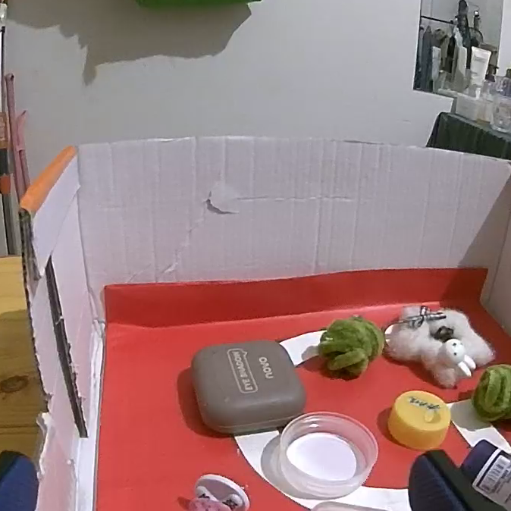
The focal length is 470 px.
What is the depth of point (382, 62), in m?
1.091
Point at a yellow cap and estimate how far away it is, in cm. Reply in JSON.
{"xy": [422, 417], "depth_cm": 19.7}
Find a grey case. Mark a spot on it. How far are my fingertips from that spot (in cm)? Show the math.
Where the fingertips would meet: at (221, 444), depth ≈ 13.1 cm
Grey case: at (248, 389), depth ≈ 20.3 cm
Forward = object depth - fingertip depth = 20.3 - 13.1 = 7.2 cm
Right of the fingertips ≈ 1.2 cm
Down from the fingertips ≈ -0.6 cm
Distance = √(forward² + right² + down²) = √(7.2² + 1.2² + (-0.6)²) = 7.3 cm
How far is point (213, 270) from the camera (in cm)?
26.4
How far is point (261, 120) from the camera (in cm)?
117.2
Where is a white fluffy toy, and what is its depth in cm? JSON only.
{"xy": [441, 345], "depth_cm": 23.7}
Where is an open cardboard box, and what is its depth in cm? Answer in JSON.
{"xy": [282, 192], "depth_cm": 25.0}
